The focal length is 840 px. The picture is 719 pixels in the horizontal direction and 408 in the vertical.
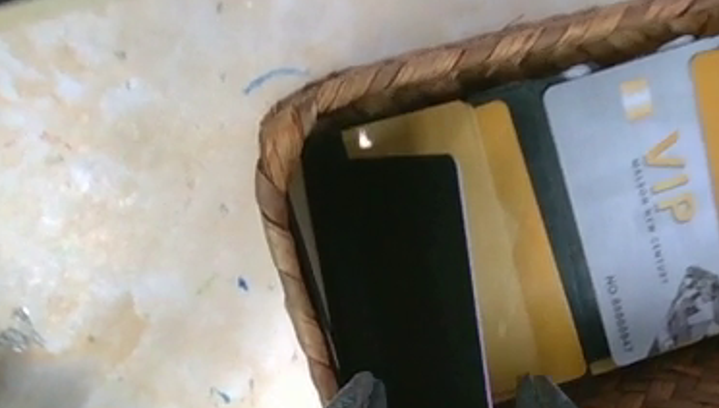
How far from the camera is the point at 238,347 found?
25.0cm

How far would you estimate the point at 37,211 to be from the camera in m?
0.241

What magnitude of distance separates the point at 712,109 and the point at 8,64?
0.194m

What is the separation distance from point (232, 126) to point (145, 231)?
0.038 meters

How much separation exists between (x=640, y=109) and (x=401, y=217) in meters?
0.079

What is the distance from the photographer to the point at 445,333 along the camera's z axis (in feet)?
0.694

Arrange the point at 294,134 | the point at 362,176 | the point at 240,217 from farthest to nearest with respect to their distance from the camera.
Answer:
the point at 240,217 > the point at 362,176 > the point at 294,134

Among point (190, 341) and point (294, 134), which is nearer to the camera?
point (294, 134)

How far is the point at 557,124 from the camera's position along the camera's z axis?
235 millimetres

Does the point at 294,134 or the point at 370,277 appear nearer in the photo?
the point at 294,134

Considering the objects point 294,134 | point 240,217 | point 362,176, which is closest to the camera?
point 294,134

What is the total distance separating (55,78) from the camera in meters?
0.237

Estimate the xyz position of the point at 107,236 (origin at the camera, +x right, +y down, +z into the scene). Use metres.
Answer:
(-0.069, 0.010, 0.243)

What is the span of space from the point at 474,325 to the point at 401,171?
43mm

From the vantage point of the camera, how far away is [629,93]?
0.235 metres

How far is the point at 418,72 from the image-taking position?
170 mm

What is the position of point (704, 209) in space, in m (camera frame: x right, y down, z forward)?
(0.104, 0.001, 0.241)

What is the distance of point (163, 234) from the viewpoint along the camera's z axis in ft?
0.803

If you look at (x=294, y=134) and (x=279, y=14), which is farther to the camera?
(x=279, y=14)

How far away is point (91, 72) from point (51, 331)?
0.073 m

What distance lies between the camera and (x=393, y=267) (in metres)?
0.220

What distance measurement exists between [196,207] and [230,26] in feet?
0.167

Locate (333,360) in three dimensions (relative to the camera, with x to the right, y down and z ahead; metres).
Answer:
(-0.005, 0.033, 0.174)
